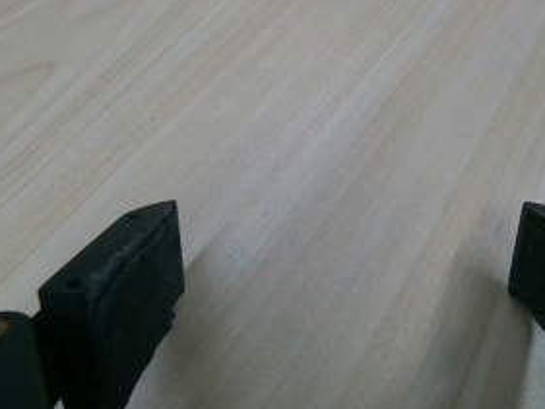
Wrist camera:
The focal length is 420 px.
I want to know how far the spot at pixel (152, 276) is from the camera. Answer: about 7.9 centimetres
I want to know how far the spot at pixel (72, 51) is from the camera. Answer: about 14.7 centimetres
I want to know how far the spot at pixel (427, 62) is from the camera. Answer: about 13.4 centimetres
I want to know how far the spot at pixel (406, 400) is from the camera. Answer: about 9.1 centimetres
I want to know how far the spot at pixel (480, 70) is from the camera. Answer: about 13.1 centimetres
